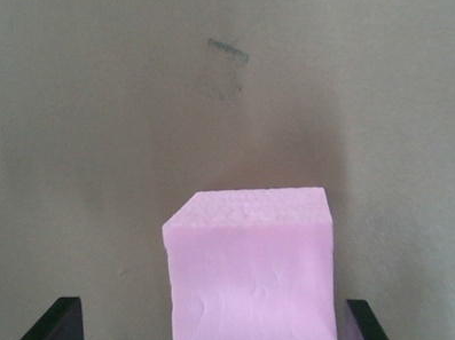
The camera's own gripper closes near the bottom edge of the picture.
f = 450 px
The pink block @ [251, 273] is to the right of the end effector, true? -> yep
